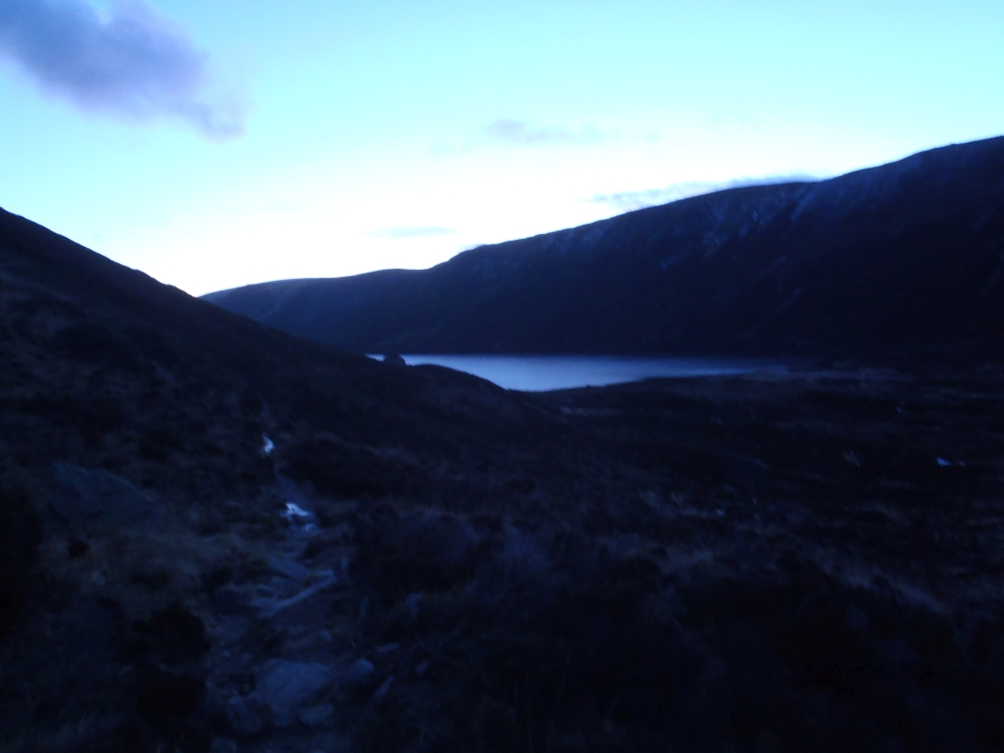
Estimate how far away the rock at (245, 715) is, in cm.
365.0
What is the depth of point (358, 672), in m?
4.05
